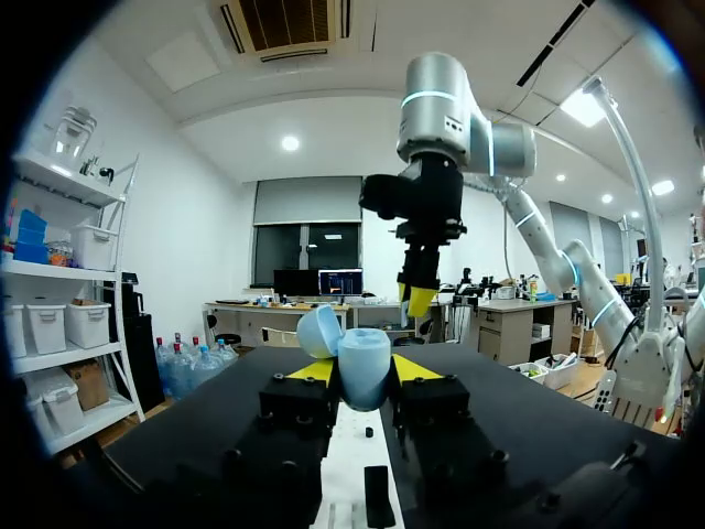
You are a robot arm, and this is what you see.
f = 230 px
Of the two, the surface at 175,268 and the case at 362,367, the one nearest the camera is the case at 362,367.
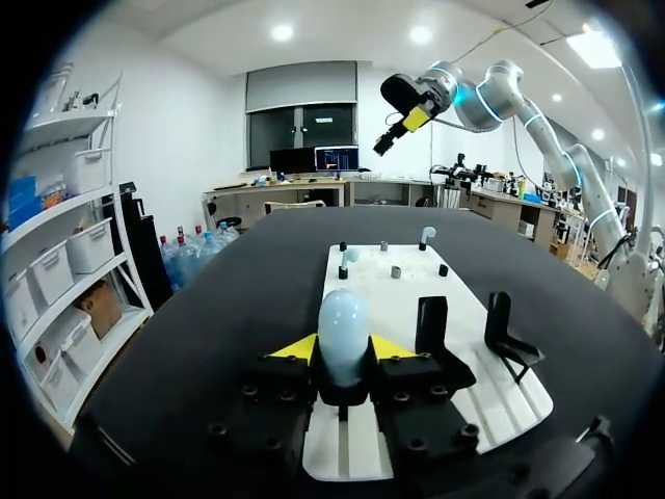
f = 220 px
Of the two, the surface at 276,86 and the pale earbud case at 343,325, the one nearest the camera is the pale earbud case at 343,325.
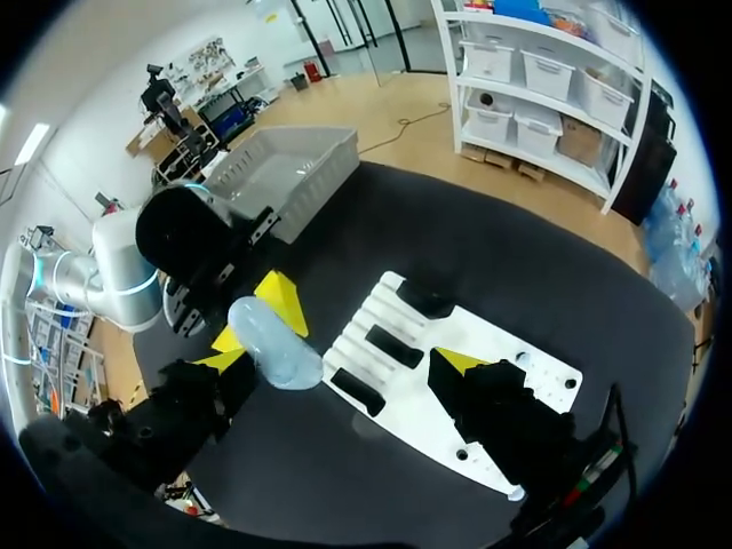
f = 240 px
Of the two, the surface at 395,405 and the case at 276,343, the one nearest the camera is the case at 276,343.
